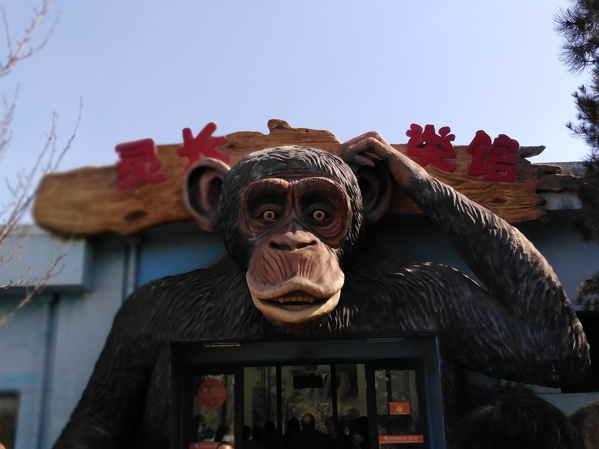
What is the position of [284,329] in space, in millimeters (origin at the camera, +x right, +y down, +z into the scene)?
(-104, 737, 4115)

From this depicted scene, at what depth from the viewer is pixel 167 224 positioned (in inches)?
202

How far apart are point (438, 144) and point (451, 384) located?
6.77 feet

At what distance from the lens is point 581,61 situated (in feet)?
12.8

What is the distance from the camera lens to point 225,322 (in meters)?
4.61

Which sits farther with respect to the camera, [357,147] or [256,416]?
[256,416]

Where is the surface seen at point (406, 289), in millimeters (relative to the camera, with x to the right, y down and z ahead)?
(829, 506, 4574)

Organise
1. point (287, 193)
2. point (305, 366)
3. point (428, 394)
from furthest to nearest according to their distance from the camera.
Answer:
point (305, 366)
point (428, 394)
point (287, 193)

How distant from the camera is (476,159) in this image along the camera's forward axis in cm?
517

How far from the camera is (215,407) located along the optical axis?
5.16 meters

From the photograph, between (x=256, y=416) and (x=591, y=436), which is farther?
(x=256, y=416)

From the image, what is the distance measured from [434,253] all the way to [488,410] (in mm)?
3909

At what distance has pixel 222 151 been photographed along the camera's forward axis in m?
5.21

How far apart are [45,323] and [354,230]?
290cm

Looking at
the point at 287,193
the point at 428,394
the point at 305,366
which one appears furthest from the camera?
the point at 305,366

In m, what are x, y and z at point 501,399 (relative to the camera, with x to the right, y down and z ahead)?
(0.48, 0.42, 1.41)

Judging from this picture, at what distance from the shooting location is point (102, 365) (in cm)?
470

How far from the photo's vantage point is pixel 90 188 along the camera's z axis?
17.5 feet

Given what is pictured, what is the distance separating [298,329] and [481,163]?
2.32 meters

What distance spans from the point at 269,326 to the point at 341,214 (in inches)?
40.6

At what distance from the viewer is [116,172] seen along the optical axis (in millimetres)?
5380

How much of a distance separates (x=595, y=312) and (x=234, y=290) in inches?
124

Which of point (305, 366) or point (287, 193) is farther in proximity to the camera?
point (305, 366)
